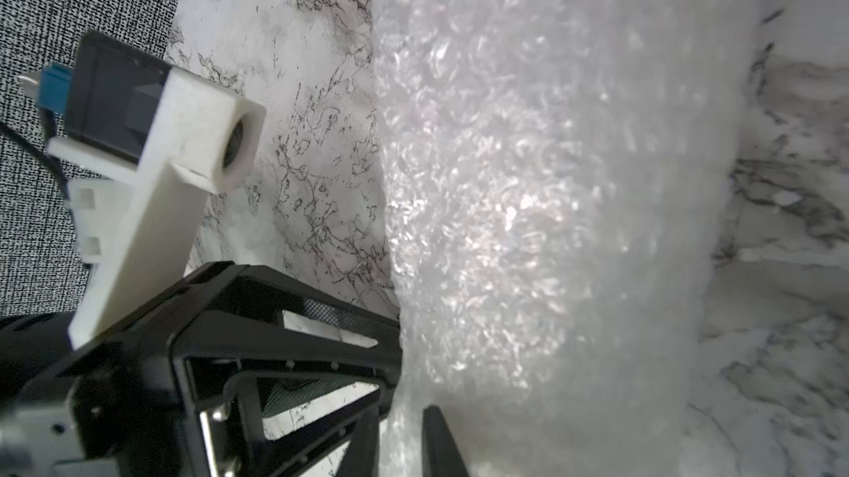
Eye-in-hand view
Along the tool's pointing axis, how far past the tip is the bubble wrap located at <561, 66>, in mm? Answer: Approximately 14 mm.
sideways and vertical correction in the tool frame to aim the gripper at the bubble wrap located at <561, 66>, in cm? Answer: The gripper should go 3.2 cm to the right and 8.7 cm up.
